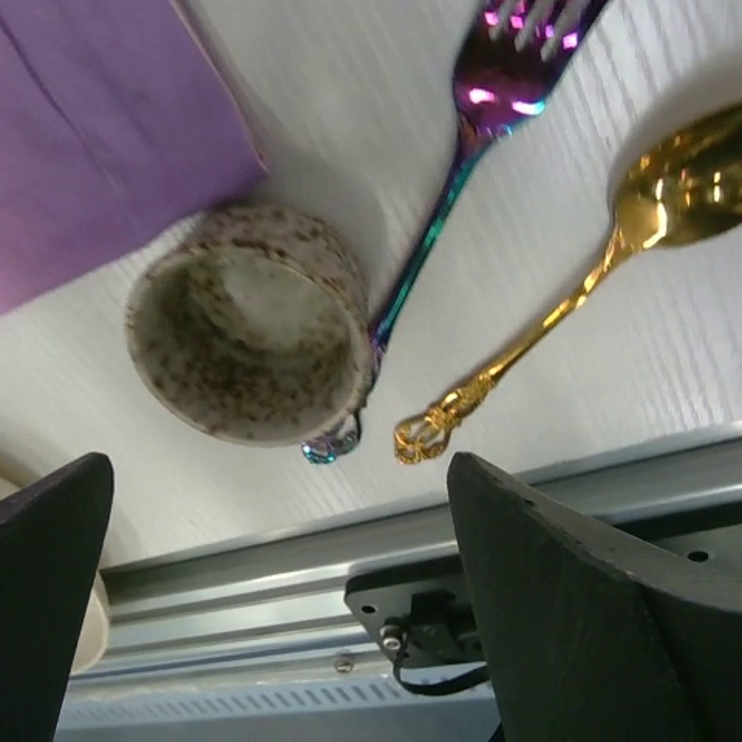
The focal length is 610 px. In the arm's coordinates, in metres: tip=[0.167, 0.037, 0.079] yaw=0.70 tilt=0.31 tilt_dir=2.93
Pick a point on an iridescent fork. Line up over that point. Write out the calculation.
Iridescent fork: at (479, 108)
Where the gripper would land: (320, 320)
Error right in the picture ≈ 0.040 m
Error up in the picture ≈ 0.069 m
Picture right, in the arm's axes = (cos(yaw), sin(yaw)) = (cos(0.70), sin(0.70)) = (0.765, 0.644)
Picture up, in the arm's axes = (-sin(yaw), cos(yaw)) = (-0.644, 0.765)
Move = error right × picture right + error up × picture up = 0.040 × (0.765, 0.644) + 0.069 × (-0.644, 0.765) = (-0.014, 0.079) m
New position = tip + move = (0.167, 0.037) + (-0.014, 0.079) = (0.153, 0.116) m
Distance to move = √((-0.014)² + 0.079²) = 0.080 m
Already lined up (within 0.02 m)? 0.080 ≥ 0.02, so no
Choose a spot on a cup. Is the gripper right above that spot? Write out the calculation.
Cup: at (249, 326)
Where the gripper would land: (320, 320)
Error right in the picture ≈ -0.026 m
Error up in the picture ≈ -0.006 m
Picture right, in the arm's axes = (cos(yaw), sin(yaw)) = (cos(0.70), sin(0.70)) = (0.765, 0.644)
Picture up, in the arm's axes = (-sin(yaw), cos(yaw)) = (-0.644, 0.765)
Move = error right × picture right + error up × picture up = -0.026 × (0.765, 0.644) + (-0.006) × (-0.644, 0.765) = (-0.016, -0.021) m
New position = tip + move = (0.167, 0.037) + (-0.016, -0.021) = (0.151, 0.016) m
Distance to move = √((-0.016)² + (-0.021)²) = 0.026 m
Lined up (within 0.02 m)? 0.026 ≥ 0.02, so no
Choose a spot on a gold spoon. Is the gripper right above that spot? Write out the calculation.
Gold spoon: at (634, 232)
Where the gripper would land: (320, 320)
Error right in the picture ≈ 0.087 m
Error up in the picture ≈ 0.039 m
Picture right, in the arm's axes = (cos(yaw), sin(yaw)) = (cos(0.70), sin(0.70)) = (0.765, 0.644)
Picture up, in the arm's axes = (-sin(yaw), cos(yaw)) = (-0.644, 0.765)
Move = error right × picture right + error up × picture up = 0.087 × (0.765, 0.644) + 0.039 × (-0.644, 0.765) = (0.041, 0.086) m
New position = tip + move = (0.167, 0.037) + (0.041, 0.086) = (0.208, 0.123) m
Distance to move = √(0.041² + 0.086²) = 0.095 m
Lined up (within 0.02 m)? 0.095 ≥ 0.02, so no
